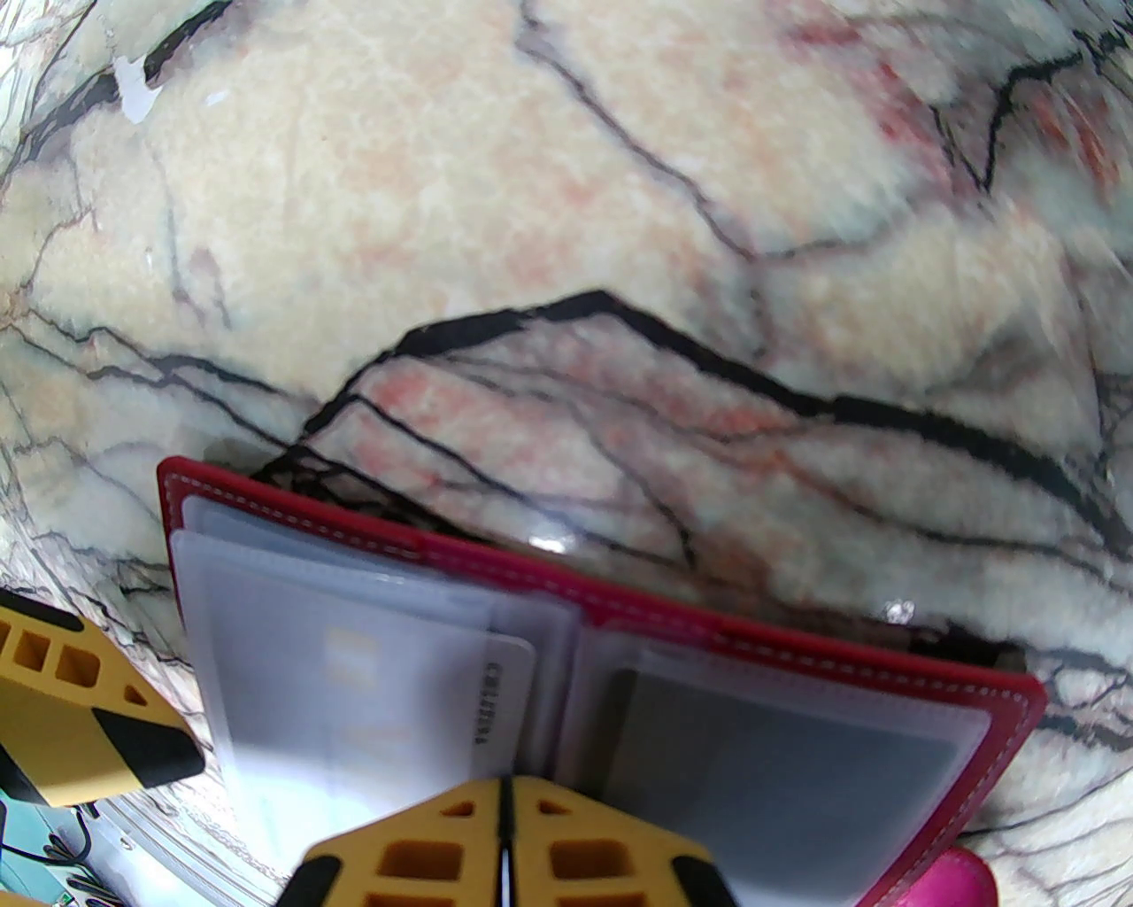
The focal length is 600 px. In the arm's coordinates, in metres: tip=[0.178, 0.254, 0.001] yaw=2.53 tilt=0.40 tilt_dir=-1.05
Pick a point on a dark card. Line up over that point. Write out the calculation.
Dark card: pixel (779, 763)
Spot straight below the gripper: (529, 745)
Offset right in the picture ≈ 0.039 m
Offset up in the picture ≈ 0.012 m, ignoring height (the point only appears below the landing spot because of the viewpoint)
Picture right, in the arm's axes = (cos(yaw), sin(yaw)) = (cos(2.53), sin(2.53)) = (-0.819, 0.574)
Picture up, in the arm's axes = (-sin(yaw), cos(yaw)) = (-0.574, -0.819)
Move = offset right · picture right + offset up · picture up = 0.039 · (-0.819, 0.574) + 0.012 · (-0.574, -0.819) = (-0.039, 0.013) m
New position = tip + move = (0.178, 0.254) + (-0.039, 0.013) = (0.139, 0.267) m
Length of the move = √((-0.039)² + 0.013²) = 0.041 m
Lined up already (within 0.02 m)? 0.041 ≥ 0.02, so no
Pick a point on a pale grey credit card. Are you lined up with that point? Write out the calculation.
Pale grey credit card: pixel (389, 701)
Spot straight below the gripper: (529, 745)
Offset right in the picture ≈ -0.020 m
Offset up in the picture ≈ 0.011 m
Picture right, in the arm's axes = (cos(yaw), sin(yaw)) = (cos(2.53), sin(2.53)) = (-0.819, 0.574)
Picture up, in the arm's axes = (-sin(yaw), cos(yaw)) = (-0.574, -0.819)
Move = offset right · picture right + offset up · picture up = -0.020 · (-0.819, 0.574) + 0.011 · (-0.574, -0.819) = (0.010, -0.020) m
New position = tip + move = (0.178, 0.254) + (0.010, -0.020) = (0.188, 0.234) m
Length of the move = √(0.010² + (-0.020)²) = 0.022 m
Lined up (within 0.02 m)? 0.022 ≥ 0.02, so no
